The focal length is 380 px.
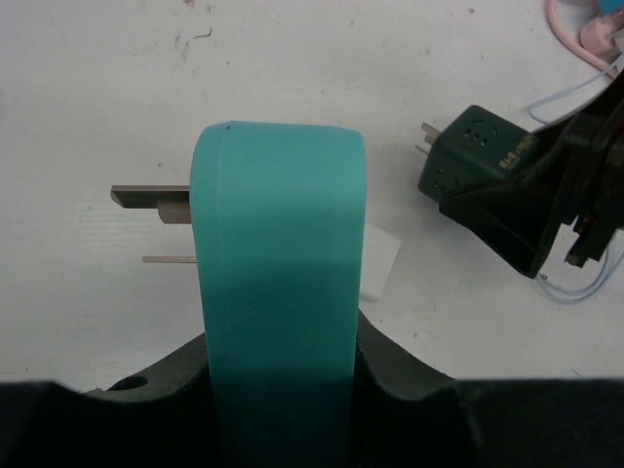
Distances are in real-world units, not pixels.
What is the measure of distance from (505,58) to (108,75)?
13.98 inches

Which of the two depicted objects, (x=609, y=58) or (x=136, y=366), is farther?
(x=609, y=58)

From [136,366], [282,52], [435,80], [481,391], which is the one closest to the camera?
[481,391]

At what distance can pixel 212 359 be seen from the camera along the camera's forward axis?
0.079 meters

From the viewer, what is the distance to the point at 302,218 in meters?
0.072

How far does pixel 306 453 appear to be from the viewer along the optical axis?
0.088 meters

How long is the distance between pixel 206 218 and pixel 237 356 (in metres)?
0.030

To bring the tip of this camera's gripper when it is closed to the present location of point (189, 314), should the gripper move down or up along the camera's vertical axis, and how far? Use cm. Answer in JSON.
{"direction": "down", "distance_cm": 3.1}

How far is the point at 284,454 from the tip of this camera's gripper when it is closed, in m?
0.066

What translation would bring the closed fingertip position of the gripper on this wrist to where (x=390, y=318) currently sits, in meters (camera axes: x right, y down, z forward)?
(0.067, 0.042, 0.163)

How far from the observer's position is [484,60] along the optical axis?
0.363 metres

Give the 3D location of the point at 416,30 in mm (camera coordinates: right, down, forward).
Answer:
(90, -190, 346)

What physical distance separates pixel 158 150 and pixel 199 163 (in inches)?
9.09

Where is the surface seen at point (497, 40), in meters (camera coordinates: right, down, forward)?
(0.177, -0.194, 0.370)

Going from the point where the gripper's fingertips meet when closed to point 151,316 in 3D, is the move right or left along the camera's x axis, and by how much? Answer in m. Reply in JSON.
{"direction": "left", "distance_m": 0.108}

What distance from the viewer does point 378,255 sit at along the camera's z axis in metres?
0.281

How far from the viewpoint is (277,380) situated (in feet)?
0.269

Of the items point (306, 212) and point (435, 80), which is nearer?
point (306, 212)

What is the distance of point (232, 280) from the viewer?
0.245 feet

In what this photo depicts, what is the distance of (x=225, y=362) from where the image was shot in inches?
3.14

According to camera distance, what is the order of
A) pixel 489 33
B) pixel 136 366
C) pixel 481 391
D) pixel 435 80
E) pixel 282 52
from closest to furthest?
pixel 481 391
pixel 136 366
pixel 282 52
pixel 435 80
pixel 489 33

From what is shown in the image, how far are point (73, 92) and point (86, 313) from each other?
15.5 cm

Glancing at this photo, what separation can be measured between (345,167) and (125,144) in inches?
9.80

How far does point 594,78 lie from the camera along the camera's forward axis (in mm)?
370

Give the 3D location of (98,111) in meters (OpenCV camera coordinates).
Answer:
(-0.156, -0.089, 0.268)

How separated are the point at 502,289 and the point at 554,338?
73 mm

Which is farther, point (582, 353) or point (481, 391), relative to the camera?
point (582, 353)
